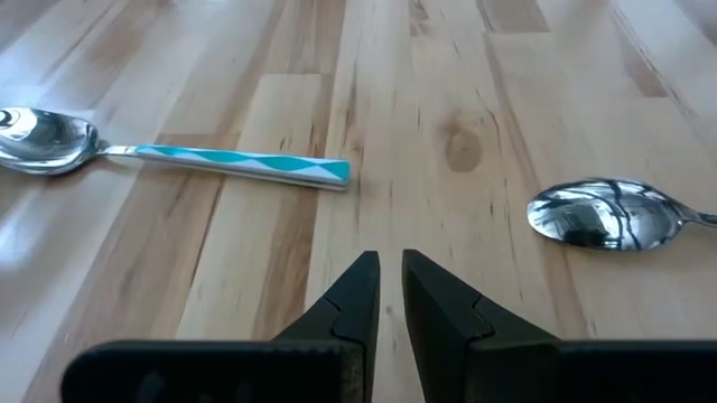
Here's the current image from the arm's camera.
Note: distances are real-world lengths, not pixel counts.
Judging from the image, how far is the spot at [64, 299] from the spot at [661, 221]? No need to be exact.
9 inches.
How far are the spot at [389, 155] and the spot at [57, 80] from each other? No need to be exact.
8 inches.
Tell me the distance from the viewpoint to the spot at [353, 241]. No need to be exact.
6 inches.
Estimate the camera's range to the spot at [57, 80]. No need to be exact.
9 inches.
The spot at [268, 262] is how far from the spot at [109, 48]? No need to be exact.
8 inches.
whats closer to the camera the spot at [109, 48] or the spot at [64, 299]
The spot at [64, 299].
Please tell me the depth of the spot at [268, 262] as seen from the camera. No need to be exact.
6 inches.
